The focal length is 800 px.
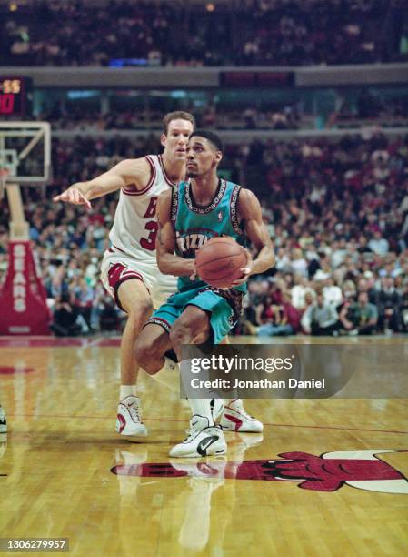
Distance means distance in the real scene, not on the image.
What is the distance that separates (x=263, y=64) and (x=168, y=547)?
26.5 meters

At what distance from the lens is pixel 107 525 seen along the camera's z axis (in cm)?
300

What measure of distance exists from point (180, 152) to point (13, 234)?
10169mm

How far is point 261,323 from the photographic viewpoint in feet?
50.3

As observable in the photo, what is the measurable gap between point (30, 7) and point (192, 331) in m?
27.3

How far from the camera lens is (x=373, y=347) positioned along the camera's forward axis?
41.4 feet

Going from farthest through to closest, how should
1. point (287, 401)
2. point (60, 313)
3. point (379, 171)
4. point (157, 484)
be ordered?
point (379, 171) > point (60, 313) > point (287, 401) > point (157, 484)

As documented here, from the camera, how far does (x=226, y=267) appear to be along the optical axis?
4.39m

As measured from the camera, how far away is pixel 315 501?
3.37 meters

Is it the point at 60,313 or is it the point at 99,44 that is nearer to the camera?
the point at 60,313

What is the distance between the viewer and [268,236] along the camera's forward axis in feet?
16.3

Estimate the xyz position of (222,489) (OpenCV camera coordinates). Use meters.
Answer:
(0.08, 0.95, 3.60)

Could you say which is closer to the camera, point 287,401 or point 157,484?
point 157,484

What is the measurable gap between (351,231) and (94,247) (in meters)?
6.75

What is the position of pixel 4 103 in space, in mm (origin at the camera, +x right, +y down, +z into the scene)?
(-3275, -2865, 13133)

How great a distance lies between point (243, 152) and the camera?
89.3 feet

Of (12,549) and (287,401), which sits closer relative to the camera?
(12,549)

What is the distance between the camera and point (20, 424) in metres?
5.52

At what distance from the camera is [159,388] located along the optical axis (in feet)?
25.6

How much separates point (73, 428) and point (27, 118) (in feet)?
71.7

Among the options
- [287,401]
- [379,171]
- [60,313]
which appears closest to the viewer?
[287,401]

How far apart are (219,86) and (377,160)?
6.32 m

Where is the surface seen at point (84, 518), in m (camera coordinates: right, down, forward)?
(-0.46, 0.93, 3.10)
